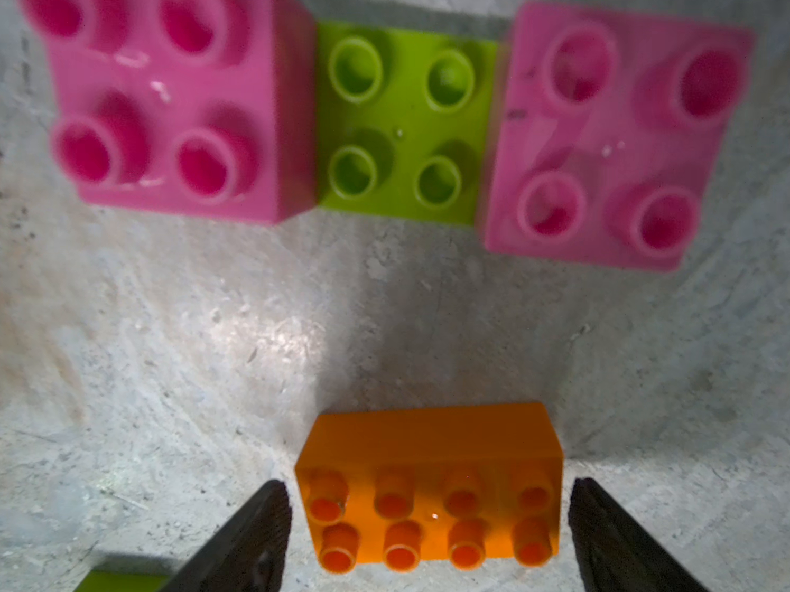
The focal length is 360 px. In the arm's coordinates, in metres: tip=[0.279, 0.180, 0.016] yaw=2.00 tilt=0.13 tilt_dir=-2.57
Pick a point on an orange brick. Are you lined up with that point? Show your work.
Orange brick: pixel (430, 495)
Going straight down, the gripper lands at: (426, 499)
Error right in the picture: about 0.001 m
Error up in the picture: about 0.007 m
Picture right, in the arm's axes = (cos(yaw), sin(yaw)) = (cos(2.00), sin(2.00)) = (-0.416, 0.909)
Picture up, in the arm's axes = (-sin(yaw), cos(yaw)) = (-0.909, -0.416)
Move = error right * picture right + error up * picture up = 0.001 * (-0.416, 0.909) + 0.007 * (-0.909, -0.416) = (-0.007, -0.002) m
Goal = tip + move = (0.279, 0.180) + (-0.007, -0.002) = (0.272, 0.178) m
Distance to move = sqrt((-0.007)^2 + (-0.002)^2) = 0.007 m
Lined up (within 0.02 m)? 0.007 < 0.02, so yes
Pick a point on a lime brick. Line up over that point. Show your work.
Lime brick: pixel (405, 126)
Going straight down, the gripper lands at: (426, 499)
Error right in the picture: about -0.004 m
Error up in the picture: about 0.084 m
Picture right, in the arm's axes = (cos(yaw), sin(yaw)) = (cos(2.00), sin(2.00)) = (-0.416, 0.909)
Picture up, in the arm's axes = (-sin(yaw), cos(yaw)) = (-0.909, -0.416)
Move = error right * picture right + error up * picture up = -0.004 * (-0.416, 0.909) + 0.084 * (-0.909, -0.416) = (-0.075, -0.039) m
Goal = tip + move = (0.279, 0.180) + (-0.075, -0.039) = (0.204, 0.141) m
Distance to move = sqrt((-0.075)^2 + (-0.039)^2) = 0.085 m
Lined up before the move (within 0.02 m)? 0.085 >= 0.02, so no
